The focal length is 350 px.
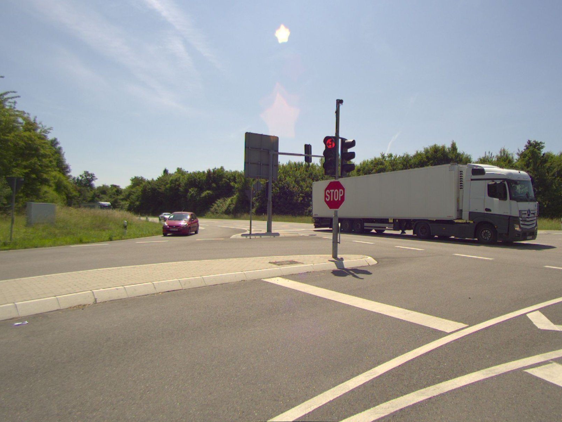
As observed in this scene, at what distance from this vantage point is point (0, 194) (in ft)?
66.7

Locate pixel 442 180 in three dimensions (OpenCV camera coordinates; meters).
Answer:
(8.80, -1.56, 18.36)

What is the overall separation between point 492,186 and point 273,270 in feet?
43.2

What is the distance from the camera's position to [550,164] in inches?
1840

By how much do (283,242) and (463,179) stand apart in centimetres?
995

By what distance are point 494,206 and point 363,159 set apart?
1721 inches

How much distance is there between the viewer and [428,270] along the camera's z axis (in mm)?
8809

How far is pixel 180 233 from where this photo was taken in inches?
885

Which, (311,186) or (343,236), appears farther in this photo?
(311,186)

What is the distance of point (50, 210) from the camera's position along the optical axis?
2006 centimetres

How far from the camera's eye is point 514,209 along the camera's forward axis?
16065mm

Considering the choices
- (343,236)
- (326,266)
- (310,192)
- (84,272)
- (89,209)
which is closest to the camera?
(84,272)

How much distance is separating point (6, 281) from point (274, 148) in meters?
19.7

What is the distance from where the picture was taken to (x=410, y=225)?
20388 millimetres

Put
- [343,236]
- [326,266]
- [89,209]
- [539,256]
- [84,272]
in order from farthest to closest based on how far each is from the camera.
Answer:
[89,209] > [343,236] > [539,256] > [326,266] > [84,272]

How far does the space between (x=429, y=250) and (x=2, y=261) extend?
13.6 meters

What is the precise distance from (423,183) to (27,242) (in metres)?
19.4

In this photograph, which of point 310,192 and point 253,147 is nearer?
point 253,147

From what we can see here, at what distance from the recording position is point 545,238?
17.4 m

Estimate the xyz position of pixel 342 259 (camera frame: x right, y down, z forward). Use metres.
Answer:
(1.80, 1.35, 9.90)

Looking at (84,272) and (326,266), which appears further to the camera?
(326,266)

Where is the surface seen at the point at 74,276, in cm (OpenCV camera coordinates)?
(-406, 124, 704)

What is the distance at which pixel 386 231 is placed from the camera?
75.3 feet
